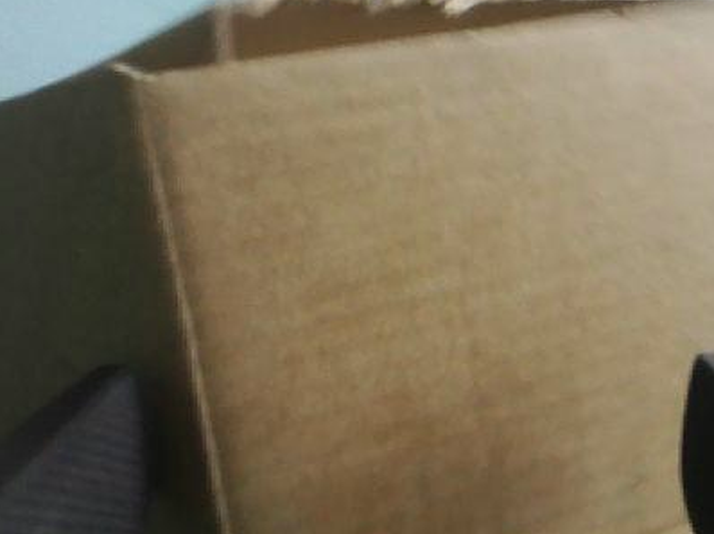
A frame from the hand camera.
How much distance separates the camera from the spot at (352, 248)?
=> 12 centimeters
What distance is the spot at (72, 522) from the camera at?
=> 10 centimeters
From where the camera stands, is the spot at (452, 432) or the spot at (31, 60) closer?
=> The spot at (452, 432)
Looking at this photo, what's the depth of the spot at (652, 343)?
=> 15 centimeters
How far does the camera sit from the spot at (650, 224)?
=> 15 centimeters
